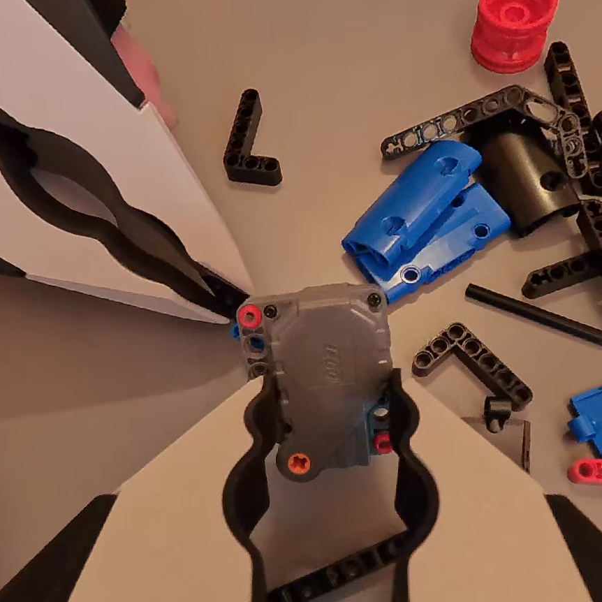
So is the grey motor block seen at (323, 352) further from the camera than 9.6 cm, would you say? Yep
What is the distance between the camera and the point at (243, 489)? Roughly is fine. Reply in plain English. Close to 9 cm.
Given the point at (183, 313) and the point at (408, 570), return the one farther from the camera. Reply in plain English. The point at (183, 313) is further away.
How far is the point at (13, 492) from me, looking through this camera? Roughly is fine. Reply in plain English. Estimated at 20 cm.
Does the point at (484, 586) sit beyond the 3 cm mark from the camera? Yep
If I'm looking through this camera, how far away is the point at (475, 324)? Roughly is fine. Reply in plain English. Depth: 21 cm.
